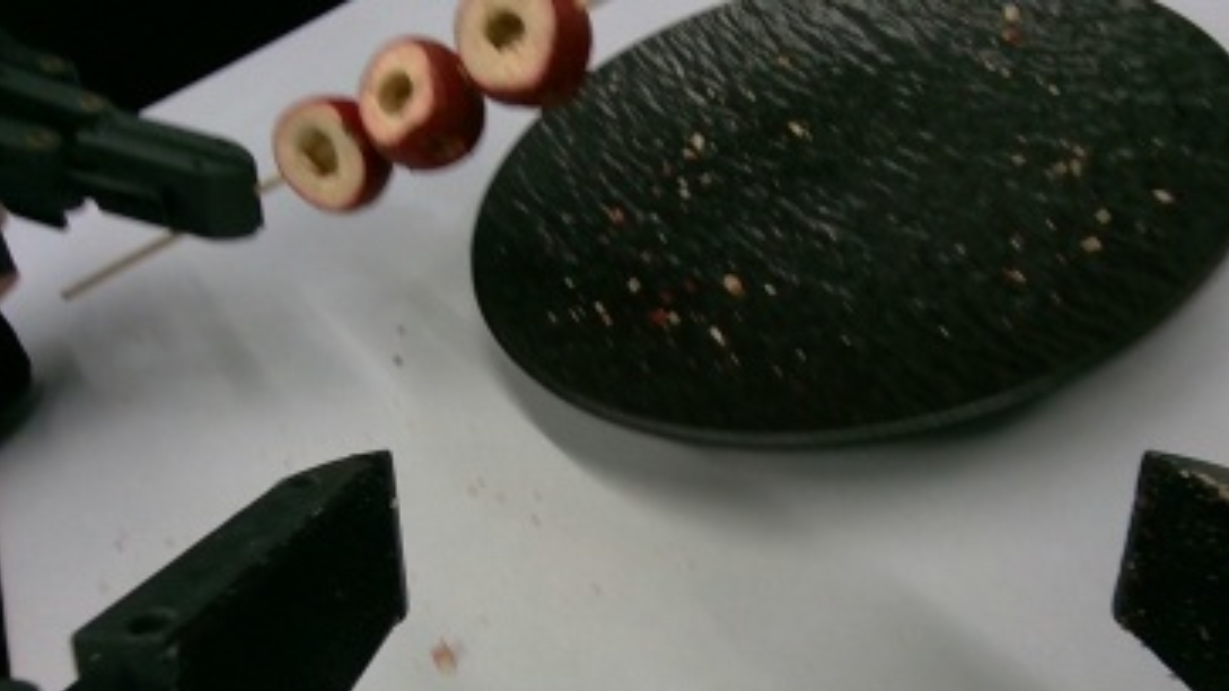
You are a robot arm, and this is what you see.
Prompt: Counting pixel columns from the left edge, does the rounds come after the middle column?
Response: no

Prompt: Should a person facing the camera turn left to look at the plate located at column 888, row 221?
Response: yes

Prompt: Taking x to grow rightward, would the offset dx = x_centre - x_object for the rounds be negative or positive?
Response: positive

